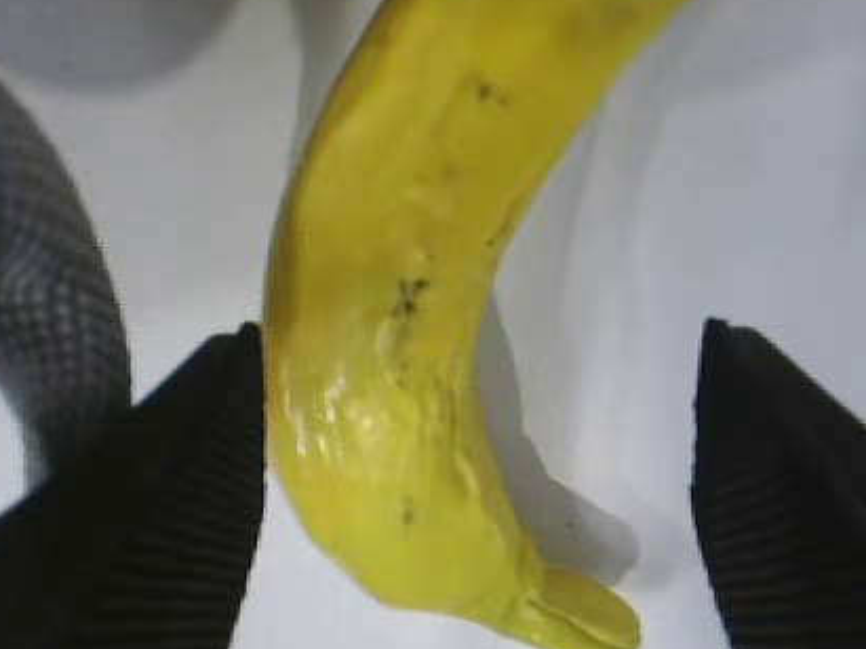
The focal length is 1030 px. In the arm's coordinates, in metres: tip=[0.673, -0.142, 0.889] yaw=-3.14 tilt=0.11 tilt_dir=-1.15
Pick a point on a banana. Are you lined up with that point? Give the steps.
Banana: pixel (441, 287)
Where the gripper would land: (481, 282)
Offset right in the image ≈ -0.006 m
Offset up in the image ≈ 0.000 m
Image right, in the arm's axes = (cos(yaw), sin(yaw)) = (cos(-3.14), sin(-3.14)) = (-1.000, -0.002)
Image up, in the arm's axes = (-sin(yaw), cos(yaw)) = (0.002, -1.000)
Move = offset right * image right + offset up * image up = -0.006 * (-1.000, -0.002) + 0.000 * (0.002, -1.000) = (0.006, 0.000) m
Target = tip + move = (0.673, -0.142) + (0.006, 0.000) = (0.679, -0.142) m
Distance to move = sqrt(0.006^2 + 0.000^2) = 0.006 m
Lined up (within 0.02 m)? 0.006 < 0.02, so yes
